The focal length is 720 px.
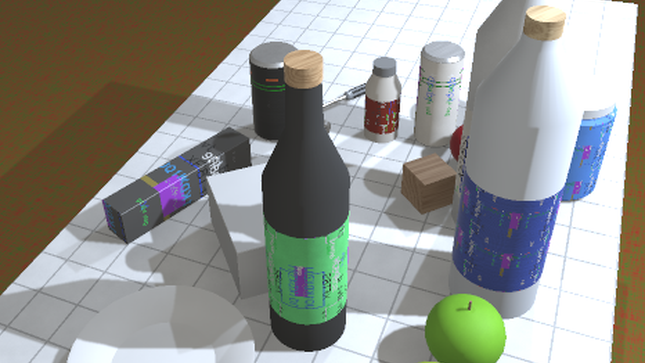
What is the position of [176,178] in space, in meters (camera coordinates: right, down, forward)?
(-0.172, -0.004, 0.838)

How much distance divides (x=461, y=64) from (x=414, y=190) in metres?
0.168

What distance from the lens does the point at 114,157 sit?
2199 mm

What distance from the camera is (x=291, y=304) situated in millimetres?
667

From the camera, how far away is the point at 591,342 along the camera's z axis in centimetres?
72.0

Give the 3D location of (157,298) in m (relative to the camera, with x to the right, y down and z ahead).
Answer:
(-0.171, 0.121, 0.737)

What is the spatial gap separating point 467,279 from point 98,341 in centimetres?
36.6

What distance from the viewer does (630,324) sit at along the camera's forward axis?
1.716m

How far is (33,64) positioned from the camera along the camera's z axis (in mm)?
2653

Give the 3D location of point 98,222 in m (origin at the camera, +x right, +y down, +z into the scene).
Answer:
(-0.268, 0.049, 0.846)

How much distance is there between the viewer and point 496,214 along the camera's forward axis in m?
0.659

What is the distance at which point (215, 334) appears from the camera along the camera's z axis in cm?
71.1

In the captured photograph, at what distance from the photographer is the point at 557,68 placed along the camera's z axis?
58.6 centimetres

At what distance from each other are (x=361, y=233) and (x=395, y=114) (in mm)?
192

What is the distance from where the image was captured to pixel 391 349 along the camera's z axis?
2.328 feet
